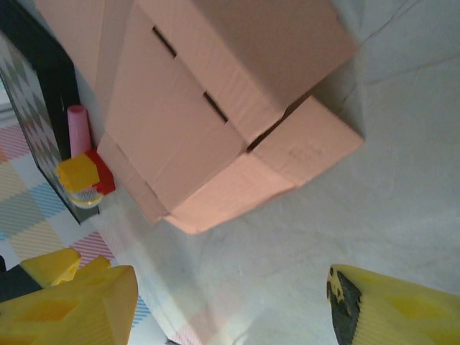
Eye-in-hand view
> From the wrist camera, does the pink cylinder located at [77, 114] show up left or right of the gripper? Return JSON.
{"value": "left"}
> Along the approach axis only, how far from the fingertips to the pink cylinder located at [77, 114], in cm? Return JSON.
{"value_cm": 28.0}
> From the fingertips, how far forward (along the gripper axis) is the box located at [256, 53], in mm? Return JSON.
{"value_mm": 55}
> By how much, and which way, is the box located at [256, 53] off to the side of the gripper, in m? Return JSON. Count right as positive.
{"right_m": 0.010}
